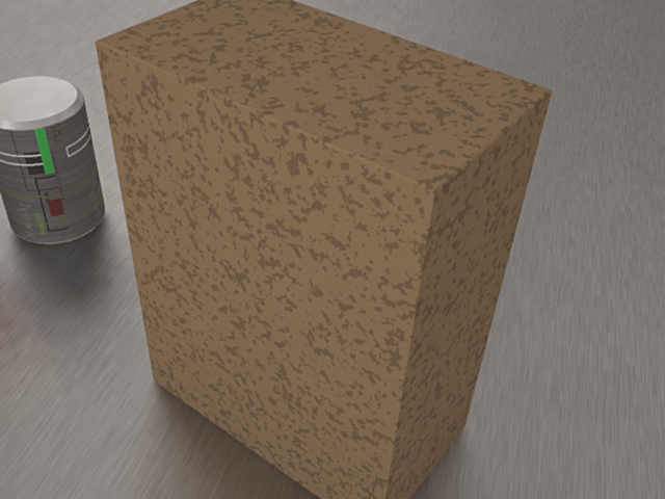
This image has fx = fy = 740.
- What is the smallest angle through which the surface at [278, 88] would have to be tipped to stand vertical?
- 90 degrees.
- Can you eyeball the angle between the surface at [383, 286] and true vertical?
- 0 degrees.
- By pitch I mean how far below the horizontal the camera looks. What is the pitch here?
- 40 degrees.
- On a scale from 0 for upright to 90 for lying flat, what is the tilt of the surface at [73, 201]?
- 0 degrees.
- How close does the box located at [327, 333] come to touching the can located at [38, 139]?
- 14.8 cm.
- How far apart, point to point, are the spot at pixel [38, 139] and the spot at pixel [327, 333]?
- 29.6 cm.
